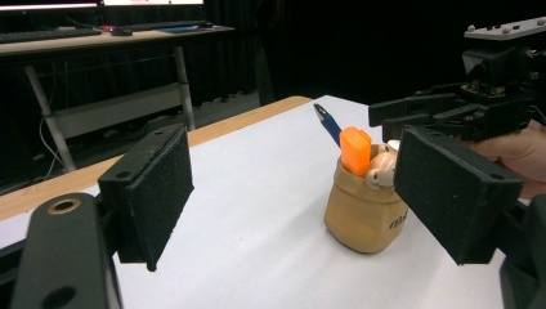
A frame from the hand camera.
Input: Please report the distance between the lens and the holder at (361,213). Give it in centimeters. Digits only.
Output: 24.7
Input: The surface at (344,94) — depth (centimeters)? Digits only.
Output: 126.4
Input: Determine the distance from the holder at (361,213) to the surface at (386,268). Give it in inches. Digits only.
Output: 2.2
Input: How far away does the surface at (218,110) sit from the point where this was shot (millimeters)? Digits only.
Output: 2402
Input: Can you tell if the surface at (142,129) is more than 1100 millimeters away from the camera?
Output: yes
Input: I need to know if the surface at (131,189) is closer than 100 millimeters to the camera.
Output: yes
